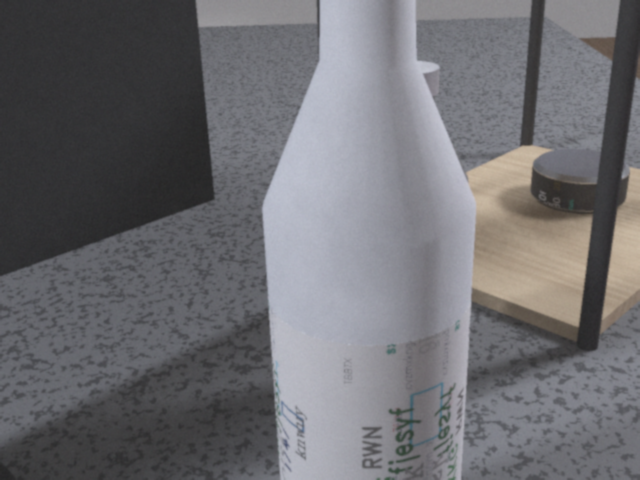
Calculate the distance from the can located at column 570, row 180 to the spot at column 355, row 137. Around 484 mm.
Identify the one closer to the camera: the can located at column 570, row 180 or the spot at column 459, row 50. The can located at column 570, row 180 is closer.
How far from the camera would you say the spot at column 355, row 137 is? About 247 mm.
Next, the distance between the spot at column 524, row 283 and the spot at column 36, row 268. Somewhere around 397 mm.
